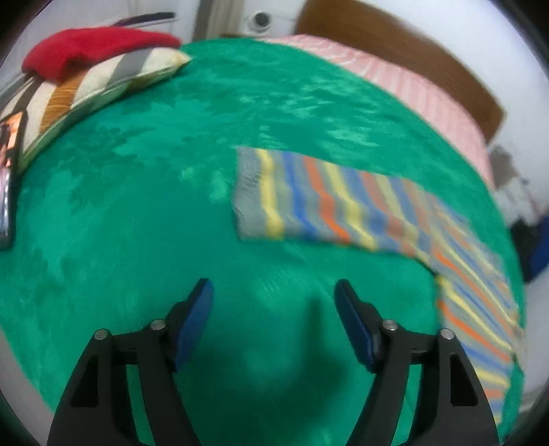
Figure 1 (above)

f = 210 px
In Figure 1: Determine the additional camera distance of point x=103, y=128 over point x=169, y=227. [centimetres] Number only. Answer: 3.4
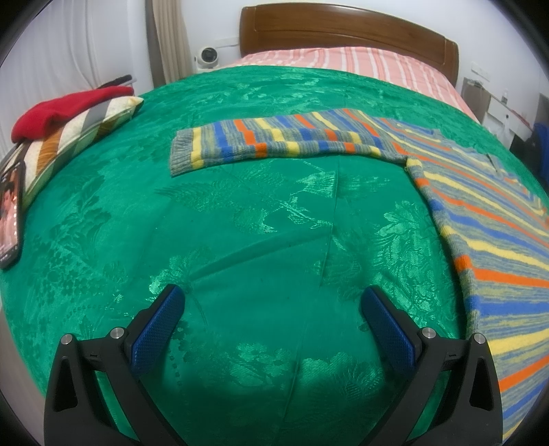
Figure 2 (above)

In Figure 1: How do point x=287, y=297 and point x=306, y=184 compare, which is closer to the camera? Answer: point x=287, y=297
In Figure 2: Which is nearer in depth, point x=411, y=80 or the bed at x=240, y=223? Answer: bed at x=240, y=223
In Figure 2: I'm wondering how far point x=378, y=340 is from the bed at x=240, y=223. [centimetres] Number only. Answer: 10.5
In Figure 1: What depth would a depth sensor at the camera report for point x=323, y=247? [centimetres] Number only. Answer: 17.0
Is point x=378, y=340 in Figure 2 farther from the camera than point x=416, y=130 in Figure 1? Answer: Nope.
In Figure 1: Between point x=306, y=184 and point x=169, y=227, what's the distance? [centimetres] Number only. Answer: 12.0
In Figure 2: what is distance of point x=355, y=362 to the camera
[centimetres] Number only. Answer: 7.9
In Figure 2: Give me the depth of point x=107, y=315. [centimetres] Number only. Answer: 8.9
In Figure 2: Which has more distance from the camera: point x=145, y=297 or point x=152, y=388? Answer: point x=145, y=297
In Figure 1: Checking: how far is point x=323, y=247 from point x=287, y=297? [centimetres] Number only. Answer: 5.4
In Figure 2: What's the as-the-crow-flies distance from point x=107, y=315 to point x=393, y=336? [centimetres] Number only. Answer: 15.0
